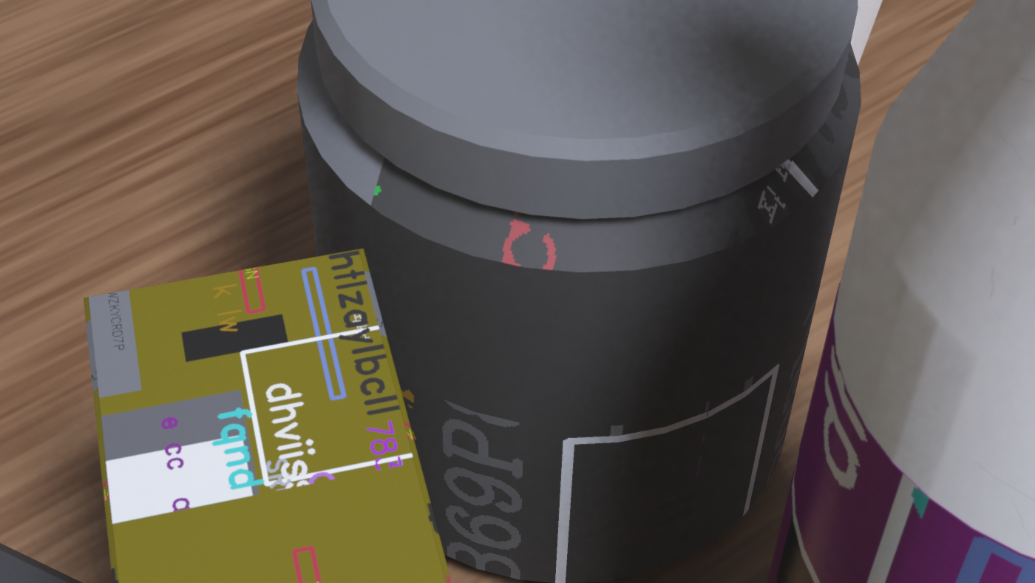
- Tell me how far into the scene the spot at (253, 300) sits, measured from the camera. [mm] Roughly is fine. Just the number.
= 215
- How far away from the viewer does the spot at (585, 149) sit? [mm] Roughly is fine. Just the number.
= 212
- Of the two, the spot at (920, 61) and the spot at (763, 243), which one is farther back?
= spot at (920, 61)
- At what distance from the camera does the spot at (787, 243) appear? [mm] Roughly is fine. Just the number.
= 236
